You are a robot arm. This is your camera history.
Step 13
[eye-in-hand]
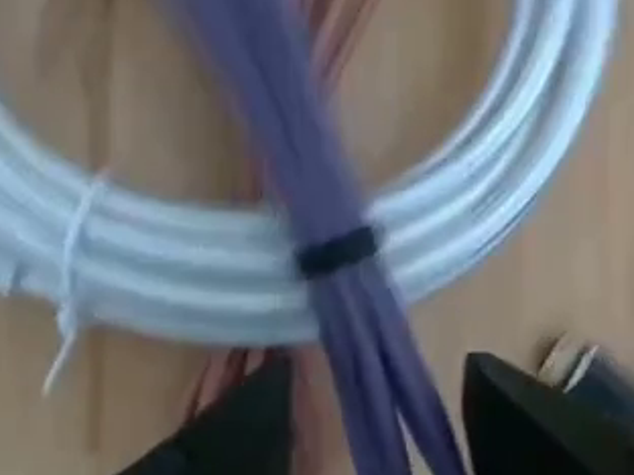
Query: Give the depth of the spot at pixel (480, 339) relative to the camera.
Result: About 14.8 centimeters
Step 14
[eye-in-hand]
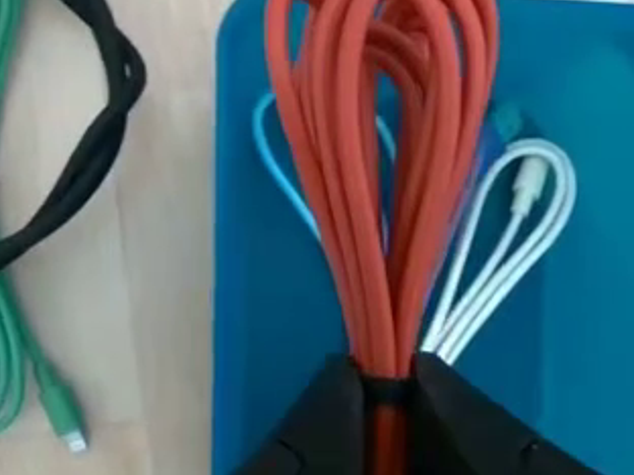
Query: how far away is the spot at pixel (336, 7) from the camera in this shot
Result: About 9.6 centimeters
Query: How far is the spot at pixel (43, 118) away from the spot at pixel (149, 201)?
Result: About 4.4 centimeters
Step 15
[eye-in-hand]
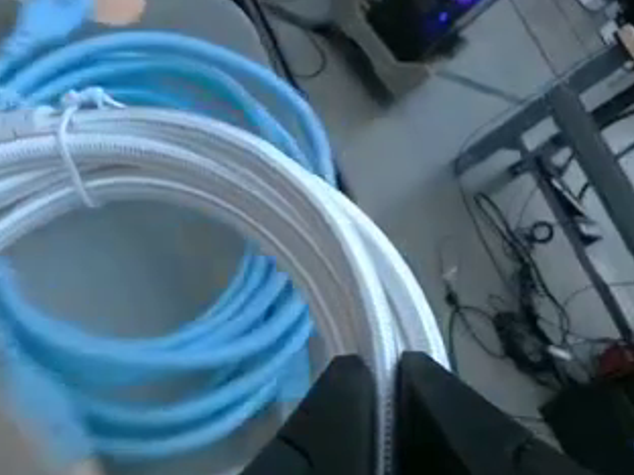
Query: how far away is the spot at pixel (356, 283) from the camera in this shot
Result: About 11.0 centimeters
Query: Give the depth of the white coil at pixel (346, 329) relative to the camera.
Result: About 11.2 centimeters
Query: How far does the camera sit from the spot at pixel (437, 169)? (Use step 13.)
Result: About 11.5 centimeters
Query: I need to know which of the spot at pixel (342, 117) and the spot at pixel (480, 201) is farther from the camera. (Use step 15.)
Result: The spot at pixel (480, 201)
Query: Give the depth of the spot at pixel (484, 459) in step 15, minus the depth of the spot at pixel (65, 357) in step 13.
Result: -5.5 centimeters
